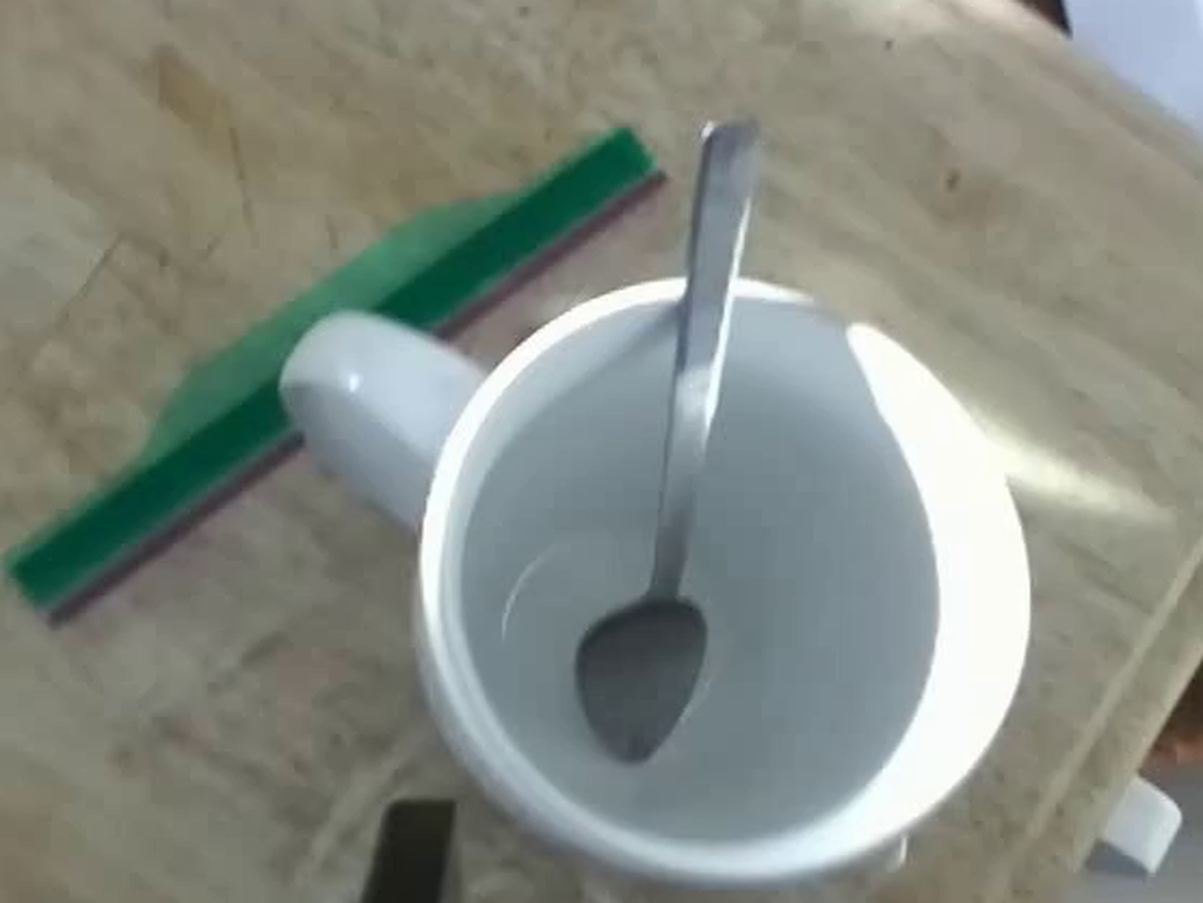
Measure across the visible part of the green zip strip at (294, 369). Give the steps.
Actual span ≈ 16.3 cm
Edges: (13, 580), (618, 128)
Apparent span = √((618 − 13)² + (580 − 128)²) = 755 px
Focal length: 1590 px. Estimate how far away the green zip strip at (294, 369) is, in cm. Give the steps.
Depth = focal length × actual span / apparent span = 1590 × 16.3 / 755 = 34.3 cm
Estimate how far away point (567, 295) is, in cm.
35.1
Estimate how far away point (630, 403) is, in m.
0.301
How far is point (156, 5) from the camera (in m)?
0.340
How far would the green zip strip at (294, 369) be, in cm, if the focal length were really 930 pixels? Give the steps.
Depth = focal length × actual span / apparent span = 930 × 16.3 / 755 = 20.1 cm
